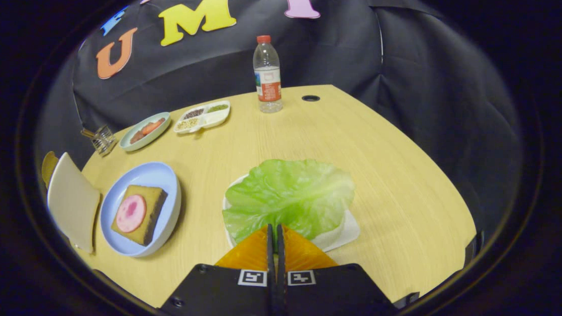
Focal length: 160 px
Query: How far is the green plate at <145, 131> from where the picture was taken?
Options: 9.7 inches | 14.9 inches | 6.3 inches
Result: 14.9 inches
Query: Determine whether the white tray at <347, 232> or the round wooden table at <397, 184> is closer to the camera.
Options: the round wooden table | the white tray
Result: the white tray
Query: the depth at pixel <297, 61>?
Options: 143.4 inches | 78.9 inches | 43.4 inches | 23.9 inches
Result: 23.9 inches
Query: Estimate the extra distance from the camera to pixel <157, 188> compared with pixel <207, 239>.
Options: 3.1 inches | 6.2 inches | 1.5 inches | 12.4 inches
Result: 1.5 inches
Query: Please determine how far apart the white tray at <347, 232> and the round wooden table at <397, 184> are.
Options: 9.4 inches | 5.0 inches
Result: 5.0 inches
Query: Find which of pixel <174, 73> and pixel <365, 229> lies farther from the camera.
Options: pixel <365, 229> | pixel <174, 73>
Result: pixel <174, 73>
